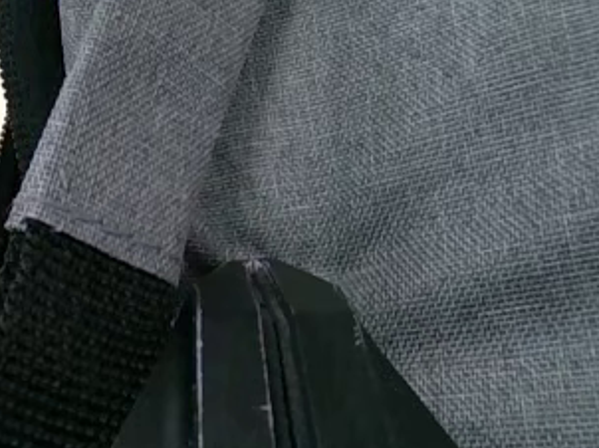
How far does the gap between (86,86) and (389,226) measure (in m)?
0.039

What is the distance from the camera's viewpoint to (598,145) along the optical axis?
8.8 centimetres

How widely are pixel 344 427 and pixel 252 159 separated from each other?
4.2cm

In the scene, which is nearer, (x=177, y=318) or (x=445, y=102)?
(x=177, y=318)

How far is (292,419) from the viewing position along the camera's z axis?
0.213ft

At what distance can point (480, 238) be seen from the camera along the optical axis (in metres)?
0.090

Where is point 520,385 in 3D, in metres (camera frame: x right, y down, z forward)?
(0.023, 0.017, 0.085)

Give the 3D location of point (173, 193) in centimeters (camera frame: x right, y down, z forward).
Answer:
(-1.4, -0.3, 8.4)

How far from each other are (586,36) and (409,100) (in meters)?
0.020

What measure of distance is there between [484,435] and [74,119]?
0.177 ft

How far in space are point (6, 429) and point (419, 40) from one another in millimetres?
66

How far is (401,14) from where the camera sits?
0.101m

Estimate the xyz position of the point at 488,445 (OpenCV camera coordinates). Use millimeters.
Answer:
(19, 23, 84)

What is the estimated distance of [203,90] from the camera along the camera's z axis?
91 mm

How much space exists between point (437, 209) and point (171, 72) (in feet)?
0.113

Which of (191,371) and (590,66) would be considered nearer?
(191,371)

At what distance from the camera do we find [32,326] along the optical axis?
7.0 centimetres

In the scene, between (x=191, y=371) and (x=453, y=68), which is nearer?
(x=191, y=371)

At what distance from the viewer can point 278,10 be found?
10.4 centimetres

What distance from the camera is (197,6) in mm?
92

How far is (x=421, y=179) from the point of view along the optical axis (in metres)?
0.095
